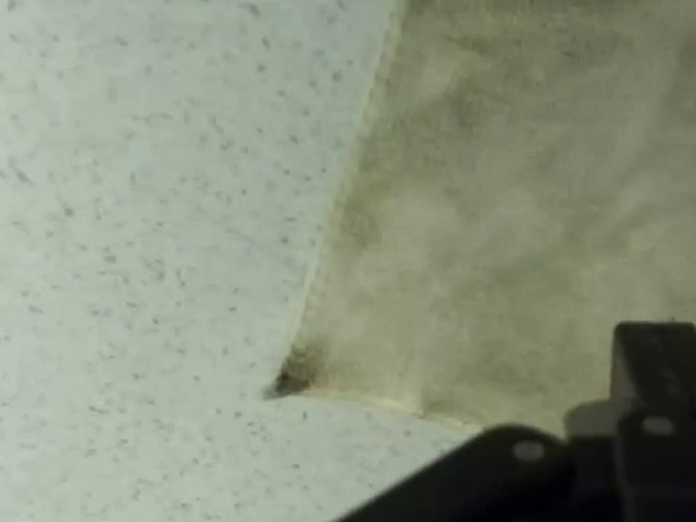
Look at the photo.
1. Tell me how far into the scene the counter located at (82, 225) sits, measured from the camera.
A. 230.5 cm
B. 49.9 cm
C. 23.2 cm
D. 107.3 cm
C
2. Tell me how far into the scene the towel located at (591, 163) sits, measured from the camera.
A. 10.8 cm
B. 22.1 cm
B
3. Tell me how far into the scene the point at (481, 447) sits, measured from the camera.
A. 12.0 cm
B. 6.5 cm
A
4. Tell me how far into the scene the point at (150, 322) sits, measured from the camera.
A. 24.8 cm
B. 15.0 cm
A
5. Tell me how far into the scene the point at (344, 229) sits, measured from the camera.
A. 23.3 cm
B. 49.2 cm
A
